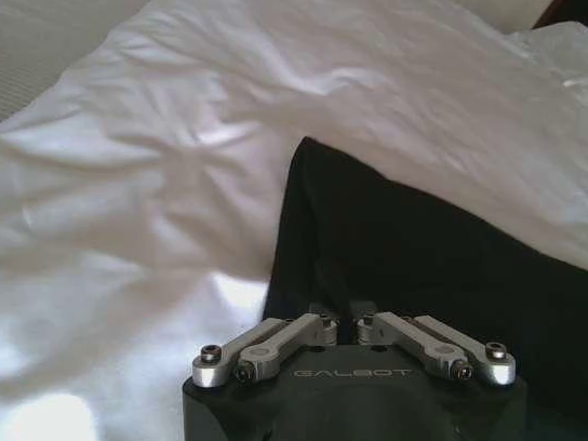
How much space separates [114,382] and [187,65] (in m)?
0.30

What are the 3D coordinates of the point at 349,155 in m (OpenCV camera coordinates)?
(0.052, -0.060, 0.391)

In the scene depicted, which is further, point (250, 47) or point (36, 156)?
point (250, 47)

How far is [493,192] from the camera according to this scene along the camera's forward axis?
498mm

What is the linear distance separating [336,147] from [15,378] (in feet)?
1.01

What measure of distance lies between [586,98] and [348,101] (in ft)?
3.16

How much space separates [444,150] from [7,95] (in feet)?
1.79

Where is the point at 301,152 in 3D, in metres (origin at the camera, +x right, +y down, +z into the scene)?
(0.007, -0.057, 0.361)

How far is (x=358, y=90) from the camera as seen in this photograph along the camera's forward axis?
1.654 feet

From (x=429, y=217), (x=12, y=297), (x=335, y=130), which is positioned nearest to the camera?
(x=12, y=297)

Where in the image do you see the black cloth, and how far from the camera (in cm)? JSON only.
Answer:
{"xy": [423, 259], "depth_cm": 32.5}

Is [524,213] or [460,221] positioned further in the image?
[524,213]

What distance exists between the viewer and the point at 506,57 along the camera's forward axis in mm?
1039

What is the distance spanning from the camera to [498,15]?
3.18m

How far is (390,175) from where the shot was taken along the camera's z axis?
1.368ft

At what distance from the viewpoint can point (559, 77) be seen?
118.4cm

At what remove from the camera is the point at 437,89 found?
64.7cm

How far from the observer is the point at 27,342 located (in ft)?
0.66
